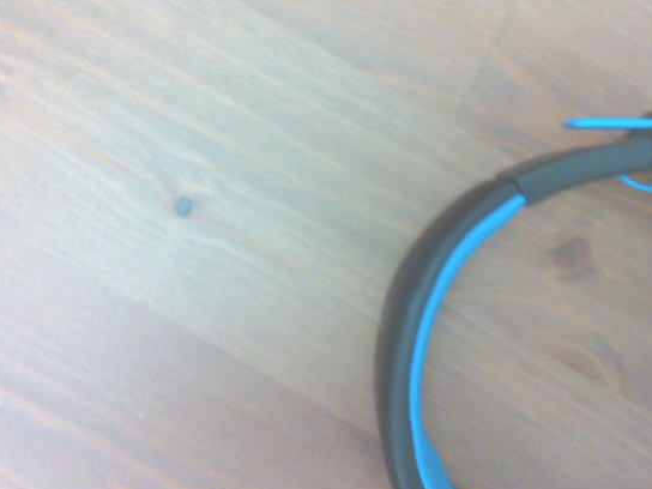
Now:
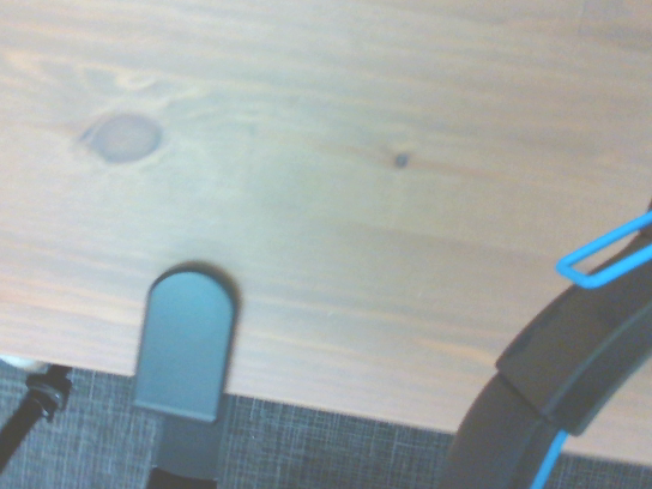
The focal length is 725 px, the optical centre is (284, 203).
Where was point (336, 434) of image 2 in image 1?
out of view
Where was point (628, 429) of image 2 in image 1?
out of view
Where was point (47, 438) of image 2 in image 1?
out of view
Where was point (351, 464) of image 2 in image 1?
out of view
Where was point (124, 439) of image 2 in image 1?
out of view
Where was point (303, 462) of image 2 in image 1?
out of view
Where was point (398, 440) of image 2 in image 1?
out of view
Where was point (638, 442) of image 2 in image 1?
out of view
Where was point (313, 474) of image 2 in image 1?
out of view
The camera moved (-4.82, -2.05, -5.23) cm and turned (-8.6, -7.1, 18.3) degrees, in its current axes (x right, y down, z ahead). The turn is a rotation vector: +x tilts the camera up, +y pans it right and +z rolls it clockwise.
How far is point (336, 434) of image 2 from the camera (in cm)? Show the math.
Match in image 1: out of view, so can't triangulate
Depth: about 109.5 cm
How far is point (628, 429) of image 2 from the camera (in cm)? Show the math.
Match in image 1: out of view, so can't triangulate
Depth: about 41.4 cm
